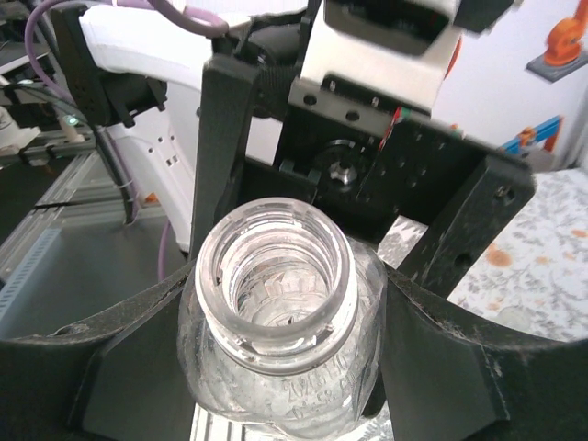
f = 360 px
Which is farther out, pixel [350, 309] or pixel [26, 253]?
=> pixel [26, 253]
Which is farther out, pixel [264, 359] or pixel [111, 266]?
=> pixel [111, 266]
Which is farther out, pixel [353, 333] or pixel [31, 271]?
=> pixel [31, 271]
